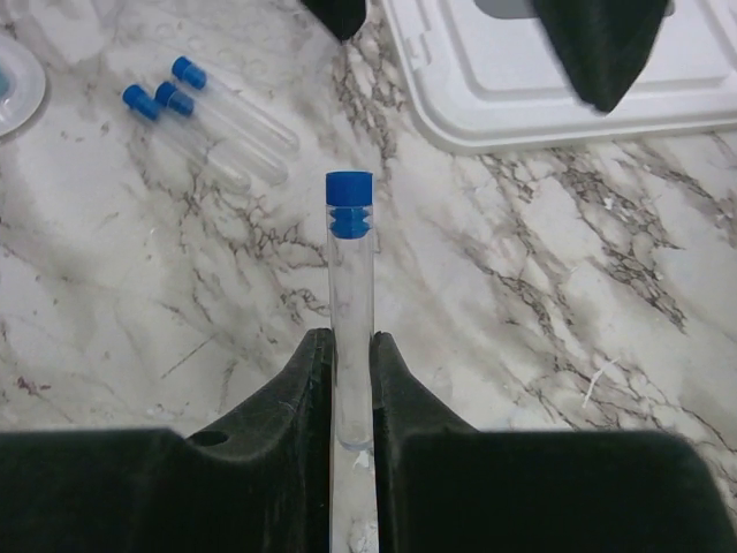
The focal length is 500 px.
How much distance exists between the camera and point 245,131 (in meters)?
0.29

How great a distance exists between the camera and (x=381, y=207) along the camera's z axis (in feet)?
0.94

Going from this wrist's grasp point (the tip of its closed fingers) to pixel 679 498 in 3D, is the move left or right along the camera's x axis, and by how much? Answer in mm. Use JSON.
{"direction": "right", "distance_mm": 23}

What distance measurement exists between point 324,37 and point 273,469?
316 mm

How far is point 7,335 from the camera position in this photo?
227 millimetres

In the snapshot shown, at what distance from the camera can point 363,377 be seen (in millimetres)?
151

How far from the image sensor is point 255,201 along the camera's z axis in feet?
0.90

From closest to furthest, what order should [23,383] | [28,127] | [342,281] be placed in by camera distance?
[342,281] → [23,383] → [28,127]

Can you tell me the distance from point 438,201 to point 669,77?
0.20 metres

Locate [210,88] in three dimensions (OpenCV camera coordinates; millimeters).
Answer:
(-92, -109, 291)

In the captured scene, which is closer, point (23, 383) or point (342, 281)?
point (342, 281)

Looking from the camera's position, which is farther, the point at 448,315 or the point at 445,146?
the point at 445,146

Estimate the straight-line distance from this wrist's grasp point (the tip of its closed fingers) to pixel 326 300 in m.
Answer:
0.11

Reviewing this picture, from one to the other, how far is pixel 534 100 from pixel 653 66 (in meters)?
0.10

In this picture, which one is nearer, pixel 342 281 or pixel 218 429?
pixel 218 429

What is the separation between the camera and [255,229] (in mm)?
267

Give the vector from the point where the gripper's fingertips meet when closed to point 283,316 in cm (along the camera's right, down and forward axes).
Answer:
(-3.9, 0.0, 10.6)

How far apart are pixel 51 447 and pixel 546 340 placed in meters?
0.28

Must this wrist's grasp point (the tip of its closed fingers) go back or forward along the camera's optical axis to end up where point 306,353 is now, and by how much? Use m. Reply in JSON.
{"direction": "back", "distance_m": 0.028}

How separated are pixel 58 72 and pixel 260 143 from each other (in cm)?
11.7

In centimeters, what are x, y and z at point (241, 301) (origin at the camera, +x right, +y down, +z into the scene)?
(-6.4, 1.3, 25.3)

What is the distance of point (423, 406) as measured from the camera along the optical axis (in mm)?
88

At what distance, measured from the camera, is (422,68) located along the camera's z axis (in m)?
0.31

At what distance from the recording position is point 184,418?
0.23 m

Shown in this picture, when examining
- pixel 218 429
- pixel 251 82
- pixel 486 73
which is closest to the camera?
pixel 218 429

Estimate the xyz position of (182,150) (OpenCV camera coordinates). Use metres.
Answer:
(-0.102, -0.069, 0.274)

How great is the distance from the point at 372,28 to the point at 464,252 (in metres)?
0.17
